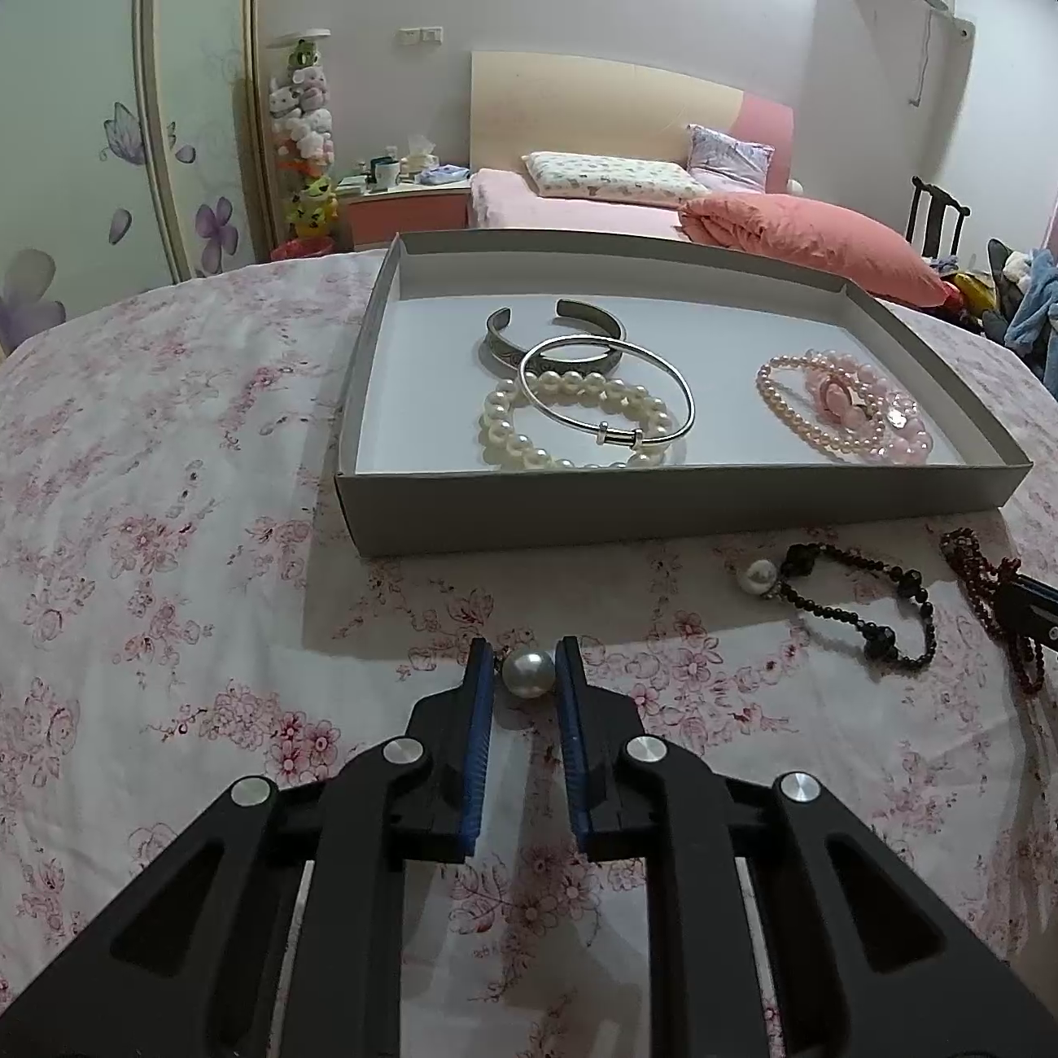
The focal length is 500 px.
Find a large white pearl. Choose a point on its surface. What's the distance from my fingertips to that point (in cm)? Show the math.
Where the fingertips would meet: at (522, 660), depth ≈ 13.1 cm
Large white pearl: at (527, 670), depth ≈ 12.0 cm
Ahead = object depth − fingertip depth = 12.0 − 13.1 = -1.1 cm
Right of the fingertips ≈ 0.1 cm
Down from the fingertips ≈ 0.0 cm
Distance = √(ahead² + right² + down²) = √((-1.1)² + 0.1² + 0.0²) = 1.1 cm
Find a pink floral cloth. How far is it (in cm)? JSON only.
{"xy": [129, 608], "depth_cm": 12.8}
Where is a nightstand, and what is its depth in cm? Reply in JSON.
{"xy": [373, 218], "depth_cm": 154.2}
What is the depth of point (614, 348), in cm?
21.1
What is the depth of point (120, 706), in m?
0.107
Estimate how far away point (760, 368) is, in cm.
23.7
